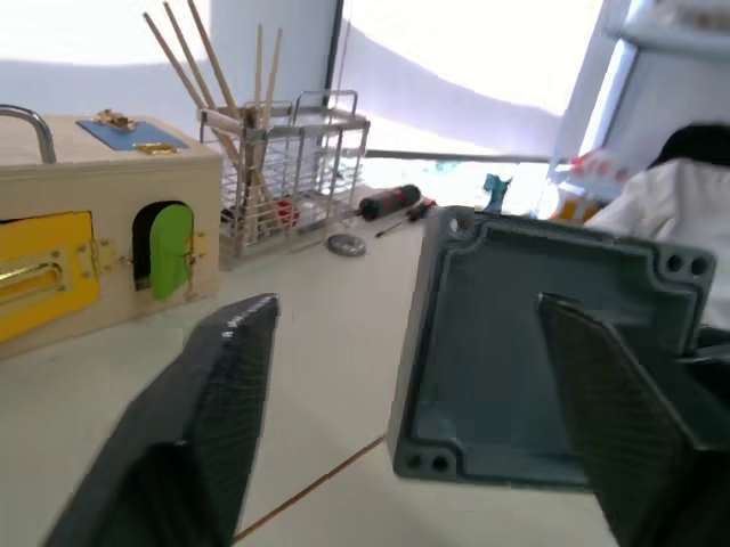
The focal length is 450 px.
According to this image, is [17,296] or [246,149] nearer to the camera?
[17,296]

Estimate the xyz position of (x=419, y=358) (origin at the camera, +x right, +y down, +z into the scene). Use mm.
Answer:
(14, 23, 118)

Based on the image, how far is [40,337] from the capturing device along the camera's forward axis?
1.024ft

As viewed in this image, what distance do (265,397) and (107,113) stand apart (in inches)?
15.08

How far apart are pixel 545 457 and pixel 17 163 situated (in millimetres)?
316

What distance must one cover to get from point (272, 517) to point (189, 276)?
21.8 cm

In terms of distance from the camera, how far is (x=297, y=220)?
1.743 feet

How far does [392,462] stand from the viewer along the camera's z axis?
12.1cm

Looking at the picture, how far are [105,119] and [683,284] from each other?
42.0 cm

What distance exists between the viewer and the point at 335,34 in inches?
37.86

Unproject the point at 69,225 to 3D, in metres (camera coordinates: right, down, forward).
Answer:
(-0.197, -0.031, 0.295)

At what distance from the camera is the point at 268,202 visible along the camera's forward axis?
473 millimetres

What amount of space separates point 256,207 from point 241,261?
6.0cm

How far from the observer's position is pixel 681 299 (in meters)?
0.117

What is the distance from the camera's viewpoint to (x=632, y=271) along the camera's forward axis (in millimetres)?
119

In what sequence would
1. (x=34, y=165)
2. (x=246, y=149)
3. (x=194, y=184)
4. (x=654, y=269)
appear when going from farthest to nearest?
1. (x=246, y=149)
2. (x=194, y=184)
3. (x=34, y=165)
4. (x=654, y=269)

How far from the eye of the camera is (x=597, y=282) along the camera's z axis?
121 mm

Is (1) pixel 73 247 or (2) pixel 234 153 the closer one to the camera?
(1) pixel 73 247

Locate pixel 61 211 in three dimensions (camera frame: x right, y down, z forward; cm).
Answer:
(-19.9, -4.0, 29.0)

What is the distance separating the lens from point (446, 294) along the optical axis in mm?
116

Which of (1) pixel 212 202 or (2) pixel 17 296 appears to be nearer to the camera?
(2) pixel 17 296

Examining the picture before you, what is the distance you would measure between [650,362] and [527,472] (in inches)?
2.69

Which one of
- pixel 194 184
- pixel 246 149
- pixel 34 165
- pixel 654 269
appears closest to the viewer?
pixel 654 269
